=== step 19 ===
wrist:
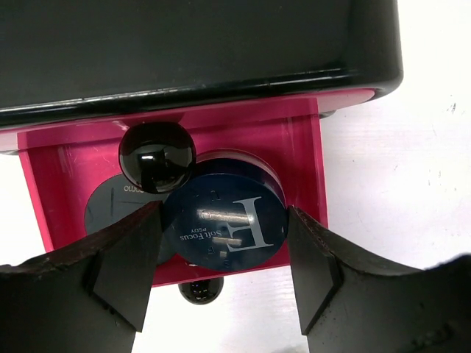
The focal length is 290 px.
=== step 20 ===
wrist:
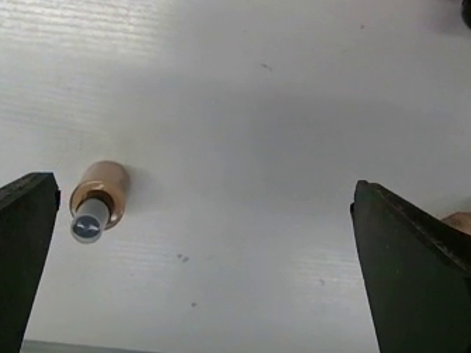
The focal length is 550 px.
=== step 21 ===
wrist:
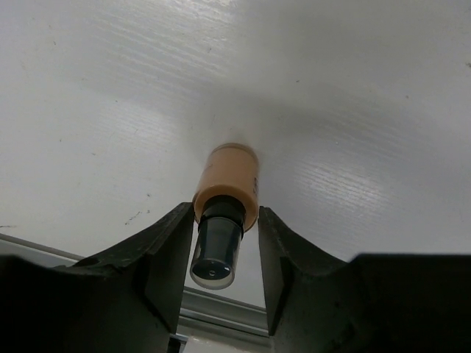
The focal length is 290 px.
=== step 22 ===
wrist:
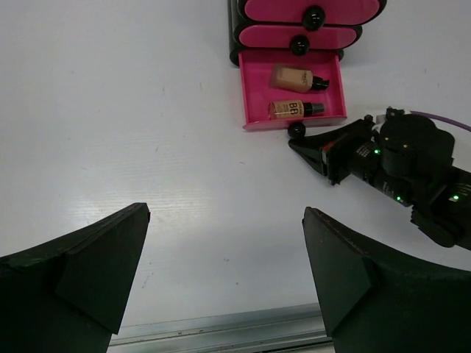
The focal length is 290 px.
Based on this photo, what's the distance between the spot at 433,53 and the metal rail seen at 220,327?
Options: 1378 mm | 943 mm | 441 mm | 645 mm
645 mm
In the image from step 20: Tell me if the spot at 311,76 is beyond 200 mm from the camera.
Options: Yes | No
Yes
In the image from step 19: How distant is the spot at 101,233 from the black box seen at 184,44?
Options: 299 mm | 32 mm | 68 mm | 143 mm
68 mm
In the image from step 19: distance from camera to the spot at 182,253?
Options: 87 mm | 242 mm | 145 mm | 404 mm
145 mm
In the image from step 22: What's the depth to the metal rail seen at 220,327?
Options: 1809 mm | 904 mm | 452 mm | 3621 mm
452 mm
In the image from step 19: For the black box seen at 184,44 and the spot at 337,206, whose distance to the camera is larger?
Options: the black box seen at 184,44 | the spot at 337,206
the spot at 337,206
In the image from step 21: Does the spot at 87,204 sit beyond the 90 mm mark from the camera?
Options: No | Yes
Yes
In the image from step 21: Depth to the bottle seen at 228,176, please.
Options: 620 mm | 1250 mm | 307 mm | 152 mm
152 mm
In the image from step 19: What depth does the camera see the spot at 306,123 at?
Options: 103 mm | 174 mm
174 mm
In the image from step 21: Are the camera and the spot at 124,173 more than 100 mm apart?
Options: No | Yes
Yes
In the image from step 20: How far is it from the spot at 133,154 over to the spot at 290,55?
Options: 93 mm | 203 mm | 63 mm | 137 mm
137 mm
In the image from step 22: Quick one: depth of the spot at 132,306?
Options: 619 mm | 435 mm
435 mm
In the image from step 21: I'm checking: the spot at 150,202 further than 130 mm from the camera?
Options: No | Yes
Yes
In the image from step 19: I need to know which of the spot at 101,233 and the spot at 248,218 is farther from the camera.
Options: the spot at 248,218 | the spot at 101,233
the spot at 248,218
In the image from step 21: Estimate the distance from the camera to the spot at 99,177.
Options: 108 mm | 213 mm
213 mm
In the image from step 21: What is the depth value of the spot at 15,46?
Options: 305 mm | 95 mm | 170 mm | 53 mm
170 mm
